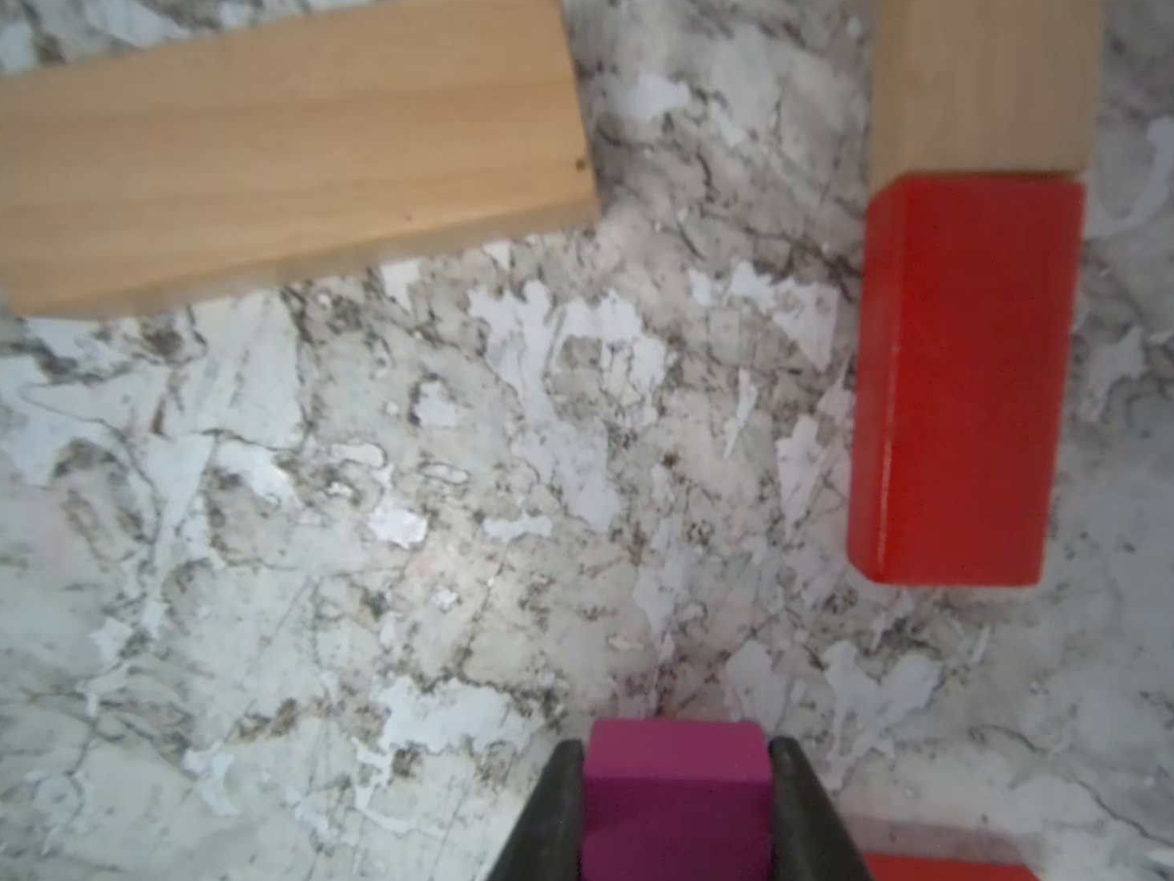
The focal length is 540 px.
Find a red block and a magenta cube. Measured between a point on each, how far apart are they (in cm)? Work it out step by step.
Red block: at (970, 242), depth ~ 8.1 cm
Magenta cube: at (677, 780), depth ~ 7.9 cm
Difference in the image plane ~ 8.7 cm
Depth difference = 8.1 - 7.9 = 0.2 cm
Total distance = sqrt(difference in the image plane**2 + depth difference**2) = sqrt(8.7**2 + 0.2**2) = 8.7 cm
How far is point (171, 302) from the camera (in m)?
0.088
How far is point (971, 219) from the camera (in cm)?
8.1
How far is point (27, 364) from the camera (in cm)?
9.4
